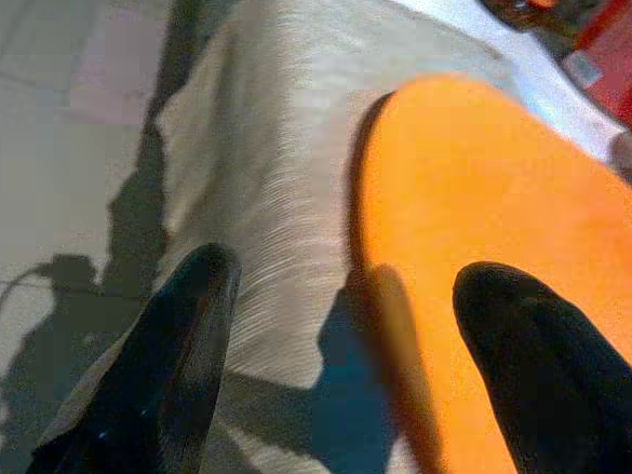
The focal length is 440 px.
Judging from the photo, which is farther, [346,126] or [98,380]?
[346,126]

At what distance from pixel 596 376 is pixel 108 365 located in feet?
0.234

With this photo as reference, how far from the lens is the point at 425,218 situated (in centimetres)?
16.0

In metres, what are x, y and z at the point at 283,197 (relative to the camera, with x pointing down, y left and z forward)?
(-0.014, 0.012, 0.158)

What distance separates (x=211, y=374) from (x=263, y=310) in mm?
56

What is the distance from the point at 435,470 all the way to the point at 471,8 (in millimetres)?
370

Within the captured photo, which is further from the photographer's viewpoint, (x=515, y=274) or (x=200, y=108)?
(x=200, y=108)

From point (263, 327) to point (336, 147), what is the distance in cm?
7.9

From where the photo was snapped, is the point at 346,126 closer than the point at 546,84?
Yes

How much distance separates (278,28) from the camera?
218mm

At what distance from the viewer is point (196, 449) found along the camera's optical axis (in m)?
0.076

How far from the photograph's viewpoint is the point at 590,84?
0.356 metres

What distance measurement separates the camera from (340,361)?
0.124 m

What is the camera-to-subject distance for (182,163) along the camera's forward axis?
297mm

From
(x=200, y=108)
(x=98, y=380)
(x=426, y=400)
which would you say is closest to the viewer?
(x=98, y=380)

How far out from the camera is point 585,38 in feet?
1.167

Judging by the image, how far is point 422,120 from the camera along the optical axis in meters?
0.187

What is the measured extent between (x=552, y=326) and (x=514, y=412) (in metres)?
0.020

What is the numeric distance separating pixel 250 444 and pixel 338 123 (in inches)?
4.96

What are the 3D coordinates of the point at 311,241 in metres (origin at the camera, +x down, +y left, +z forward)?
(0.001, 0.001, 0.145)

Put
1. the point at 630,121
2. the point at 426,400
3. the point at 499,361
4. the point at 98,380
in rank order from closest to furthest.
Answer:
the point at 98,380
the point at 499,361
the point at 426,400
the point at 630,121

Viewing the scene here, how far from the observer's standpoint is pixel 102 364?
6.5 cm

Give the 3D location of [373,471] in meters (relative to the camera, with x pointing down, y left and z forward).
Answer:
(0.060, -0.015, 0.109)
